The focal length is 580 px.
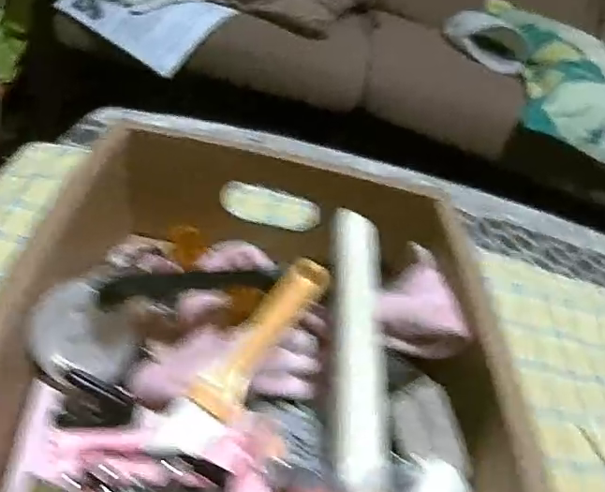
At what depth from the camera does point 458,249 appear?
333mm

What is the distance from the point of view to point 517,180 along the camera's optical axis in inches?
43.21

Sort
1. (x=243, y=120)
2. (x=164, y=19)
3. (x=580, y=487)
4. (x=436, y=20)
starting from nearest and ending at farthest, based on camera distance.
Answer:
(x=580, y=487)
(x=164, y=19)
(x=243, y=120)
(x=436, y=20)

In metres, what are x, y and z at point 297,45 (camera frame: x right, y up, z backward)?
(-0.015, 0.367, -1.012)

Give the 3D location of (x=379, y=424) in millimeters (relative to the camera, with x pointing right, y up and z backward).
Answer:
(32, -75, -233)

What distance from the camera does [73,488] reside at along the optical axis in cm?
18.4

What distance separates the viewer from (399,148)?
1093 mm

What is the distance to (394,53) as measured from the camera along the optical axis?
1.09m

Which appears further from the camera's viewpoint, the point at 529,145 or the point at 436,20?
the point at 436,20

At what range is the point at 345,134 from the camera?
3.562 ft

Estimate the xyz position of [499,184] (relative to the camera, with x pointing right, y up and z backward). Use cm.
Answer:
(39.0, 13.2, -110.8)

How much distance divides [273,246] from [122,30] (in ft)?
2.43

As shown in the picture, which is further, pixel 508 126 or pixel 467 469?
pixel 508 126

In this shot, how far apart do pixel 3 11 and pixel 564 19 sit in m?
1.43

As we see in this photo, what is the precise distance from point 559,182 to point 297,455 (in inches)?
40.44

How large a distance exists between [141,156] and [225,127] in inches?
9.23

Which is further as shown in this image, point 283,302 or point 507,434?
point 283,302

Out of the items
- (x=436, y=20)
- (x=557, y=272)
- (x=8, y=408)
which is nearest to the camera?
(x=8, y=408)

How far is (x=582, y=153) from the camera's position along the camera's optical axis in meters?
1.04

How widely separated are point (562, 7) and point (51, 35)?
4.344 ft

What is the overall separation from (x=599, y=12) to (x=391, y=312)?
1.60m

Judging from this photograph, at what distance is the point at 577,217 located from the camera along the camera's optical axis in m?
1.12

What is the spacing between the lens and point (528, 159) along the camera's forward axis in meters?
1.06
